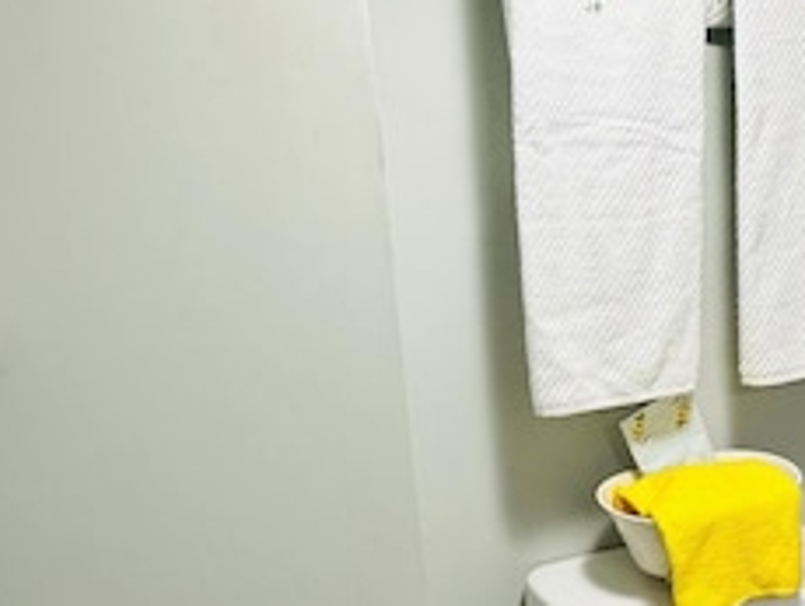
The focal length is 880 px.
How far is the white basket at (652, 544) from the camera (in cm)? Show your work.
Opposite edges: (639, 572), (793, 461)
Actual size ≈ 23.7 cm
Apparent size = √((793 - 639)² + (572 - 461)²) = 190 px
Depth = focal length · actual size / apparent size = 880 · 23.7 / 190 = 109.8 cm
